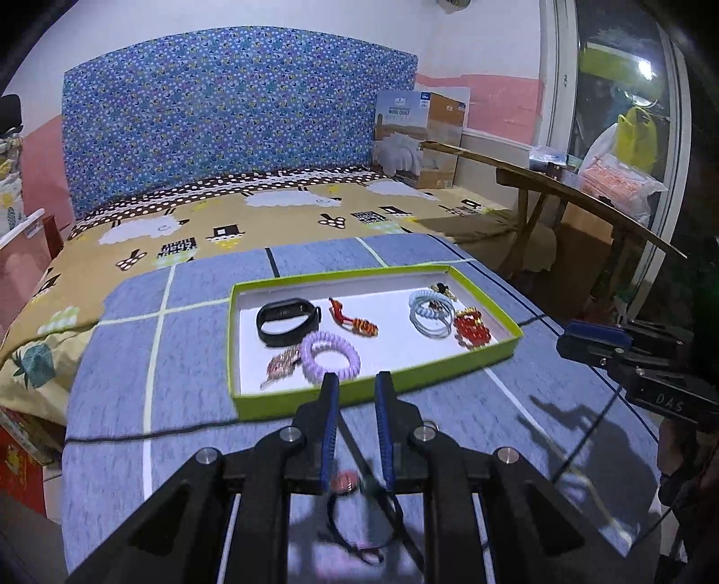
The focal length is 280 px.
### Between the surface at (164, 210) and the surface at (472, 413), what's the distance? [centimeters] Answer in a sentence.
The direct distance between the surface at (164, 210) and the surface at (472, 413) works out to 112.4 cm.

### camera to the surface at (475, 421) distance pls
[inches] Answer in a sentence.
Relative to the camera, the surface at (475, 421) sits at a depth of 8.1 in.

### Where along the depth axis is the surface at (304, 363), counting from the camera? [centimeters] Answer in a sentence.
Measured from the camera, the surface at (304, 363) is 21.7 cm away.

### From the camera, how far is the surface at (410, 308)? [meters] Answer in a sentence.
The range from the camera to the surface at (410, 308) is 0.326 m.

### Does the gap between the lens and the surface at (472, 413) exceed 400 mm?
no

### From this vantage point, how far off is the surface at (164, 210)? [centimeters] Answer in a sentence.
The range from the camera to the surface at (164, 210) is 81.7 cm.

